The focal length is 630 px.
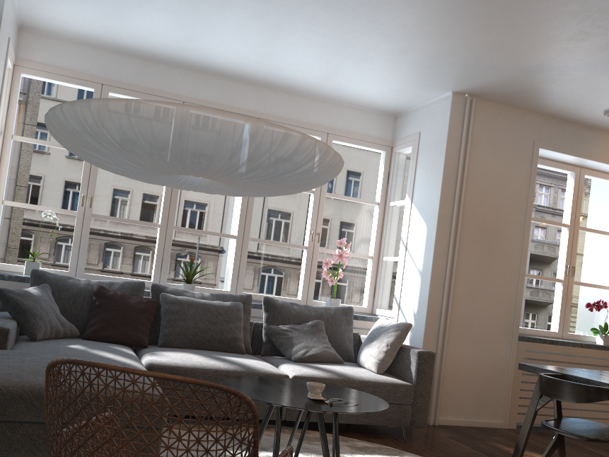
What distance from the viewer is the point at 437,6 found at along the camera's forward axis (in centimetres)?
390

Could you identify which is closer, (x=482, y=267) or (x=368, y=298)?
(x=482, y=267)

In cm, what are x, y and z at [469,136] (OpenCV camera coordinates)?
(139, -77, 538)

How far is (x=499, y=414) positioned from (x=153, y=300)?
3.13 m

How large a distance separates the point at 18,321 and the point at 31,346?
1.21ft

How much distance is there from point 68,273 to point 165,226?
90cm

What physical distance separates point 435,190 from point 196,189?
8.59 feet

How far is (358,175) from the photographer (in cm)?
5625

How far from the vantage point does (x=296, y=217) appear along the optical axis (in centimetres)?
5611

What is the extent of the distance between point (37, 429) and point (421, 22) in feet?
10.8

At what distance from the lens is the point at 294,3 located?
13.4 ft

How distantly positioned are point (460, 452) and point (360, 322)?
165 cm

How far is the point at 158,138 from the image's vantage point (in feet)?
8.33

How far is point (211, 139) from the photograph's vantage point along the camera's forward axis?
2.53 metres

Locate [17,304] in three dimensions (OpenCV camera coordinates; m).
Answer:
(-1.85, 0.49, 3.96)

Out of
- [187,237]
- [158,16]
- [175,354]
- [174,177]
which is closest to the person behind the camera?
[174,177]

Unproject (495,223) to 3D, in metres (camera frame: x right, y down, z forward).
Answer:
(1.65, -0.04, 5.48)

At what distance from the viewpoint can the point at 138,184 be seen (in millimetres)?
59021

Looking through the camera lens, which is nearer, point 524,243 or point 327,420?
point 327,420

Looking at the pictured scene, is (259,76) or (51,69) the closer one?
(51,69)

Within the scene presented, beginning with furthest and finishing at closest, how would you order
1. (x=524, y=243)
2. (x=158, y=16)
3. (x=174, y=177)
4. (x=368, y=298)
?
1. (x=368, y=298)
2. (x=524, y=243)
3. (x=158, y=16)
4. (x=174, y=177)

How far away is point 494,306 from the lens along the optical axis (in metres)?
5.44

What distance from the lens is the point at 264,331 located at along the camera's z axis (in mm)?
4981
